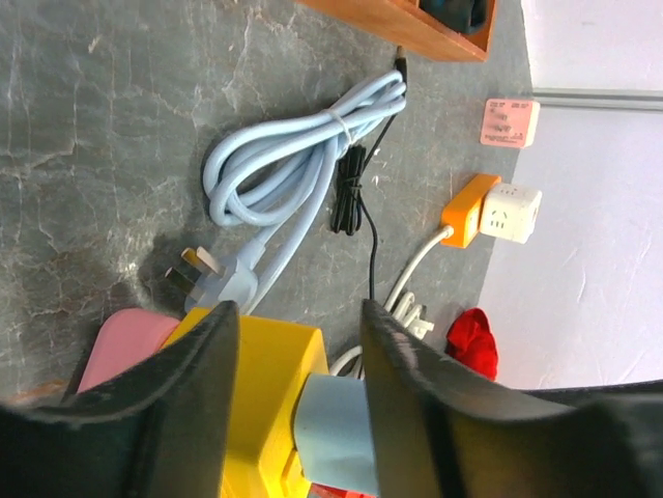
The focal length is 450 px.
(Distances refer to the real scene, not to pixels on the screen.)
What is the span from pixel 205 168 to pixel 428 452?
6.81 inches

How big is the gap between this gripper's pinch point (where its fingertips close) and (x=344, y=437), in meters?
0.046

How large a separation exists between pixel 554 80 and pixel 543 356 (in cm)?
52.5

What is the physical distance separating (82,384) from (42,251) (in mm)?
60

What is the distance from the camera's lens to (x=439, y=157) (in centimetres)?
50.2

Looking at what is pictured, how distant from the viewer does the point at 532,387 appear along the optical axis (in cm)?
85.3

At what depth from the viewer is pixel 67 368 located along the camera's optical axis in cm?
17.5

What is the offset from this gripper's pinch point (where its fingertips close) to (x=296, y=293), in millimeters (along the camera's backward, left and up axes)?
(-163, 13, -12)

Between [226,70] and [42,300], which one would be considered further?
[226,70]

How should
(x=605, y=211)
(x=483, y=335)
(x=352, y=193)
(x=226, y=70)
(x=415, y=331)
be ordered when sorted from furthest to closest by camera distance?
(x=605, y=211) > (x=483, y=335) > (x=415, y=331) > (x=352, y=193) > (x=226, y=70)

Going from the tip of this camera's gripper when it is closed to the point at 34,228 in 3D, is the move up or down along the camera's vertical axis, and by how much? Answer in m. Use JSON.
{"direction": "up", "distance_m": 0.026}

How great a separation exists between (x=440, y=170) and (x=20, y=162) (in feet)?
1.451

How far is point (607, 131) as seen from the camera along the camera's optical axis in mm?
882

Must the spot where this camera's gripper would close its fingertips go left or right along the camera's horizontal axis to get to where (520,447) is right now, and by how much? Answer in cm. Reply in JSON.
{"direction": "right", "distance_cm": 3.1}

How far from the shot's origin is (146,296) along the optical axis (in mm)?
201

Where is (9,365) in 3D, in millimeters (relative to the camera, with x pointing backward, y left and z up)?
(-155, 117, -43)

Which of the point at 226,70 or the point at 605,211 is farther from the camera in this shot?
the point at 605,211

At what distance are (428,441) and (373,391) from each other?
2.01 inches

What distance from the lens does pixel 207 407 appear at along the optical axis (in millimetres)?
98

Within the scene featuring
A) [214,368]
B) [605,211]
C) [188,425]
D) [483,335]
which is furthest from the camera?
[605,211]

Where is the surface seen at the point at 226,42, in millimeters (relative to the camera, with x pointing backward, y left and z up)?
(-209, 50, 98)

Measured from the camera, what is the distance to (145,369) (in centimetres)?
8.6

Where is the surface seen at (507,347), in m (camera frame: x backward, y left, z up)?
(-0.884, -0.337, -0.189)

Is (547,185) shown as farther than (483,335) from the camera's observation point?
Yes

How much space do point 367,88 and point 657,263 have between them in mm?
773

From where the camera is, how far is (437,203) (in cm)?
53.5

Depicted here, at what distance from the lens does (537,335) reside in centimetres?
86.6
